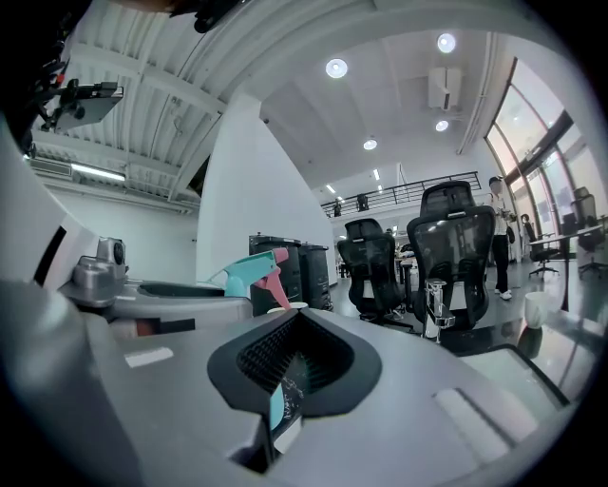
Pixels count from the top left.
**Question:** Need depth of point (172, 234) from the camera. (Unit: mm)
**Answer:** 3038 millimetres

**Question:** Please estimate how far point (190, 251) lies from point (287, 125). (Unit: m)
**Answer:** 5.251 metres

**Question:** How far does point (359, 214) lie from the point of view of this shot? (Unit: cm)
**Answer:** 563.2 centimetres

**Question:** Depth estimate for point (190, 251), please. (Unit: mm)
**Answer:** 3369 millimetres

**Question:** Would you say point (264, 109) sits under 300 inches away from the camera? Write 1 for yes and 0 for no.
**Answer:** 1

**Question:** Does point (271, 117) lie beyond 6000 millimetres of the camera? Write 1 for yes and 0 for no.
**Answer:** 0

